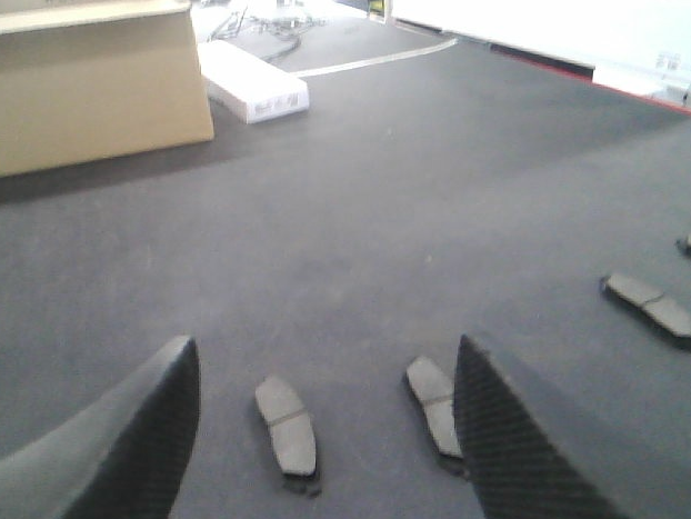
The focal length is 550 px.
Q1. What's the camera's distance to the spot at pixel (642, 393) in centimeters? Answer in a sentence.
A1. The spot at pixel (642, 393) appears at a camera distance of 45.8 cm.

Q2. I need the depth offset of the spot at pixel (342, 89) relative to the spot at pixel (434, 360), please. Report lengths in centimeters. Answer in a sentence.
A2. How much farther the spot at pixel (342, 89) is than the spot at pixel (434, 360) from the camera: 73.2 cm.

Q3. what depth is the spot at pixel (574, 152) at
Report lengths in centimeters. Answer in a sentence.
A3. From the viewpoint of this photo, the spot at pixel (574, 152) is 85.4 cm away.

